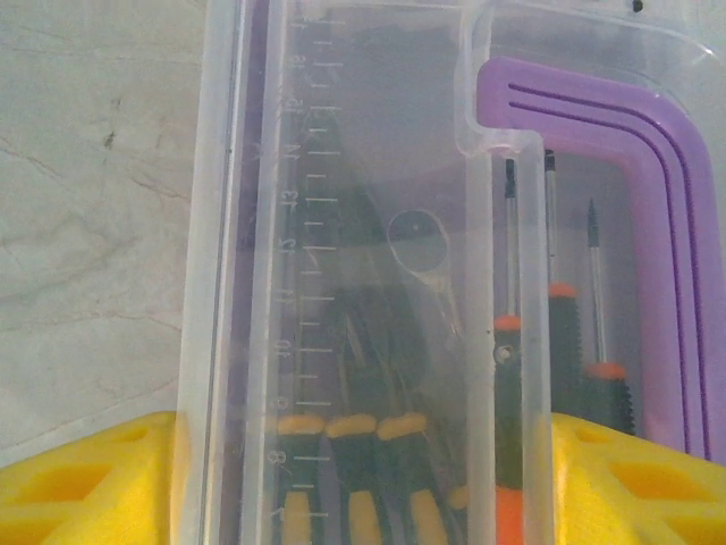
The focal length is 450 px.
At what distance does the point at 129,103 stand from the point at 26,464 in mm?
173

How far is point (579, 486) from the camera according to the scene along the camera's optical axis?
7.6cm

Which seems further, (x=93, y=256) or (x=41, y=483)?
(x=93, y=256)

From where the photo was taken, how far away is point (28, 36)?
19.4 centimetres

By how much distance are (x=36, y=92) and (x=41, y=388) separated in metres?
0.127

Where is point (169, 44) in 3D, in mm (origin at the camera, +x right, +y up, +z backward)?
(-86, 105, -202)

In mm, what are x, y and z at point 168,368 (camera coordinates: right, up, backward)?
(-80, -40, -189)

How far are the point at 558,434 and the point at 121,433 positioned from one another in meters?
0.081

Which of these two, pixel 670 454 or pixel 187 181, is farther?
pixel 187 181

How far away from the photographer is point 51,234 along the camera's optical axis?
18.8cm

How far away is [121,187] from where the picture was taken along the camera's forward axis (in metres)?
0.194

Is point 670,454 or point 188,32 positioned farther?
point 188,32

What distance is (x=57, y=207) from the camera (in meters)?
0.189

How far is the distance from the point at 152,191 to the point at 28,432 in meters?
0.111

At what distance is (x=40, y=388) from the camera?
182mm

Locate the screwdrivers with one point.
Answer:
(564,342)

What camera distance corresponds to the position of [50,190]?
0.622ft

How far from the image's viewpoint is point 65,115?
19.3cm
